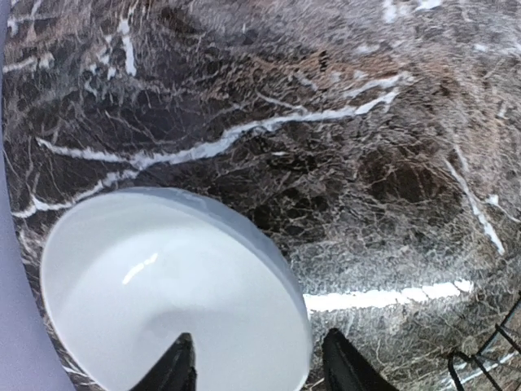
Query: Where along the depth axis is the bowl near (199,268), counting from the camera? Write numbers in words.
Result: fourteen centimetres
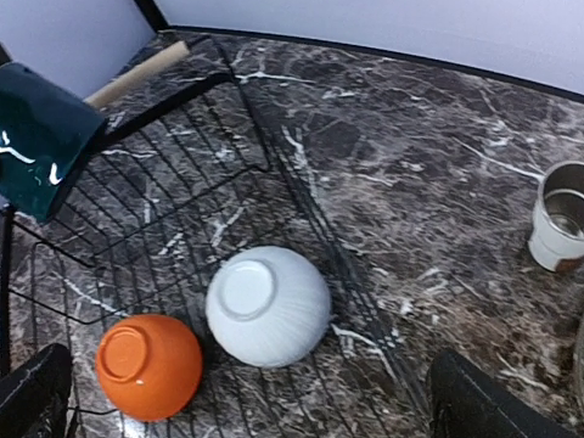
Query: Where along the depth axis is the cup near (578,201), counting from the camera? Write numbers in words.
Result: thirty-one centimetres
